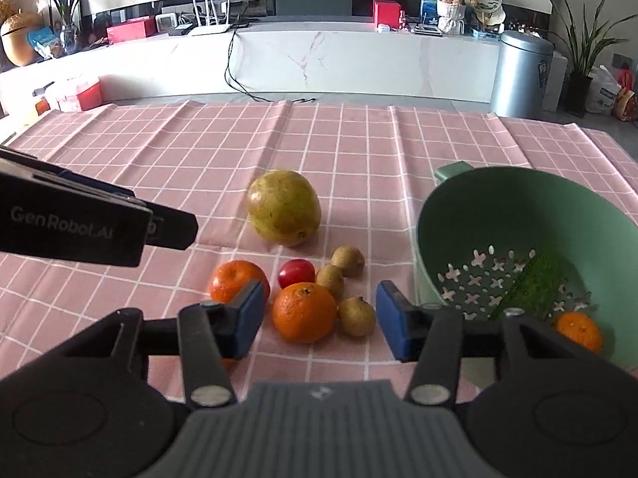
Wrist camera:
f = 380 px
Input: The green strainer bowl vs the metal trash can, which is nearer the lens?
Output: The green strainer bowl.
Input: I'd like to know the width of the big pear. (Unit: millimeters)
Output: 61 mm.
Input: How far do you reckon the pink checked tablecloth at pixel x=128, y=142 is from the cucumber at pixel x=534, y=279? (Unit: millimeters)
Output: 533 mm.
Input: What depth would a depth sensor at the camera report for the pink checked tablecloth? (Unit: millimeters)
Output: 498 mm.
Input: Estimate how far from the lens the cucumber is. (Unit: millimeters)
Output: 237 mm.
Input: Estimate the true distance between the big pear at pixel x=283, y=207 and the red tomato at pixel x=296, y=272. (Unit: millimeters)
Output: 52 mm.
